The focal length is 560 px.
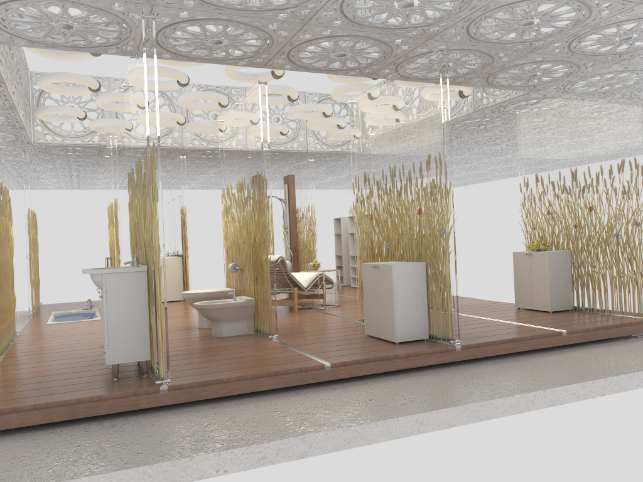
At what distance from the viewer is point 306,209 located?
11190 millimetres

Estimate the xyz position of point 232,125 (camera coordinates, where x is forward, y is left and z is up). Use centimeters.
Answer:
(659, 106, 136)

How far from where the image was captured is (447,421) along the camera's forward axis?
11.9 feet

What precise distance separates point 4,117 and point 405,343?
4.94m

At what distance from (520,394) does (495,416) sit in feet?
0.85

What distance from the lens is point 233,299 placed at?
6.07m

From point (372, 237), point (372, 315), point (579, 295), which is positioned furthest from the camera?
point (579, 295)

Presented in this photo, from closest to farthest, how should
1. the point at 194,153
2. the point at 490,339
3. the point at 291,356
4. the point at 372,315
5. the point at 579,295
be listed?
the point at 291,356 → the point at 490,339 → the point at 372,315 → the point at 579,295 → the point at 194,153

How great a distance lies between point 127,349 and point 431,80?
11.2 feet

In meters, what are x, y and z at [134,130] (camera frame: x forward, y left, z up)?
(4.63, 1.55, 0.92)

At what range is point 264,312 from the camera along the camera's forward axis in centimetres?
569

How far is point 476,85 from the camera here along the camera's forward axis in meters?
6.79

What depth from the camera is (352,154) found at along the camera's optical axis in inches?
256

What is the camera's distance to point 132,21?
447 centimetres

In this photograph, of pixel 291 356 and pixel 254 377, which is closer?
pixel 254 377

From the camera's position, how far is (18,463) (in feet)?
9.82

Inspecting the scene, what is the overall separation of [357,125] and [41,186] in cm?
1184

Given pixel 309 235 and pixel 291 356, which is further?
pixel 309 235

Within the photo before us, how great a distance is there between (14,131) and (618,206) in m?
8.20

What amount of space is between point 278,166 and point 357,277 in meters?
7.07

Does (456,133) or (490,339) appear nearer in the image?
(490,339)

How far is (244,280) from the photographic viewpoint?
6342 mm

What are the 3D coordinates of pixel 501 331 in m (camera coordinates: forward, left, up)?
(5.48, -1.77, -0.89)
